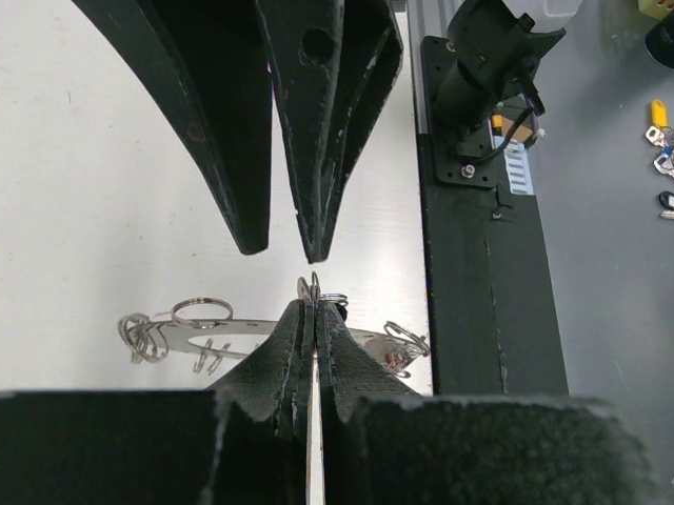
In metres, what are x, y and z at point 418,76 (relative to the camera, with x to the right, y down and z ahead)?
(0.093, -0.202, 0.529)

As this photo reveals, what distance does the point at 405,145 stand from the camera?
0.49m

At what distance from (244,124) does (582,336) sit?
42.4 centimetres

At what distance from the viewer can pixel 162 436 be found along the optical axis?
0.104 feet

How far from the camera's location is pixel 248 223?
162 millimetres

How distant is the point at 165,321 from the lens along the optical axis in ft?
1.19

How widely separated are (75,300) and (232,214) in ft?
0.90

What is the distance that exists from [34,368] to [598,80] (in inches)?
27.14

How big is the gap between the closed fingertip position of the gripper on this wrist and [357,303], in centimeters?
26.6

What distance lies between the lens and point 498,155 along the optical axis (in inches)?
19.89

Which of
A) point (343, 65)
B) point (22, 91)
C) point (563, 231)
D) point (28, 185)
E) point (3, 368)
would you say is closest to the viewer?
point (343, 65)

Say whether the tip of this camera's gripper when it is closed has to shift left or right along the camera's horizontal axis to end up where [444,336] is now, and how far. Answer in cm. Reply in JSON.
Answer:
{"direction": "right", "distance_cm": 10.5}

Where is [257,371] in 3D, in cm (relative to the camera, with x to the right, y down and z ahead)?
(-1.5, 2.3, 8.7)

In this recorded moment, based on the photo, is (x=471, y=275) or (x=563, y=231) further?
(x=563, y=231)

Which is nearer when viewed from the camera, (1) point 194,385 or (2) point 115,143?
(1) point 194,385

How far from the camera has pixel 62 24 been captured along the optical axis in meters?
0.44

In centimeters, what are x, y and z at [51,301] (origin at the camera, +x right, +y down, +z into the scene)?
(-22.9, 3.9, 35.4)

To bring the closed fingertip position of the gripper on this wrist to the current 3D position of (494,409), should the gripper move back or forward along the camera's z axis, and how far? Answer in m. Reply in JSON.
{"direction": "back", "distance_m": 0.115}

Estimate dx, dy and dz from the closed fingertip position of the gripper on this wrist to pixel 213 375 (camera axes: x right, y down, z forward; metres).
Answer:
(-0.092, 0.079, 0.214)

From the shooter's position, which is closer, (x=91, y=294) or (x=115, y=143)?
(x=91, y=294)

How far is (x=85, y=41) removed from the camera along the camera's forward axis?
0.44m

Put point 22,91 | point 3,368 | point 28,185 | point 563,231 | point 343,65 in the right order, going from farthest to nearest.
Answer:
point 563,231 > point 22,91 > point 28,185 > point 3,368 > point 343,65

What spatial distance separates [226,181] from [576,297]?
42.9 centimetres

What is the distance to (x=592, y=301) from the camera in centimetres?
47.0

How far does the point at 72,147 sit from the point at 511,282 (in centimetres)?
43.1

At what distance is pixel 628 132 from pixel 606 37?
0.500ft

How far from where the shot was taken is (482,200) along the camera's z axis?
480 millimetres
